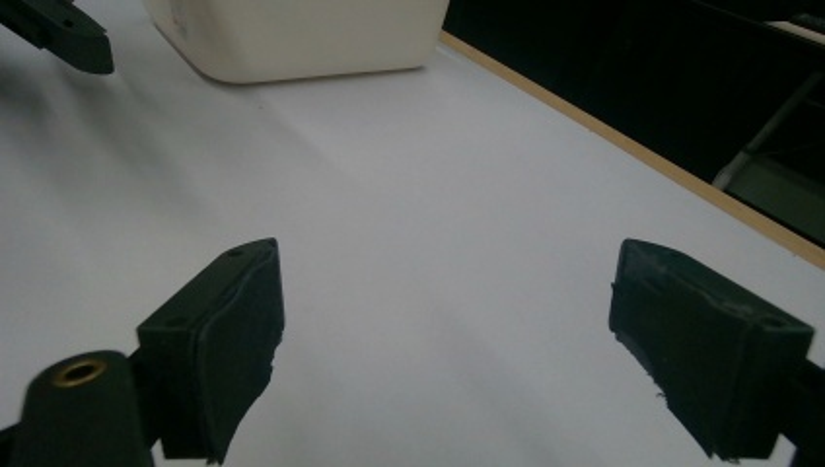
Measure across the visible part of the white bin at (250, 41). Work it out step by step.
Physical size: about 23.5 cm
Opposite edges: (172, 41), (434, 41)
Size in the image = 434 - 172 = 262 px
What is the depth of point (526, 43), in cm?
150.9
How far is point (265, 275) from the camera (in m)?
0.086
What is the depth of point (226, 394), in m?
0.070
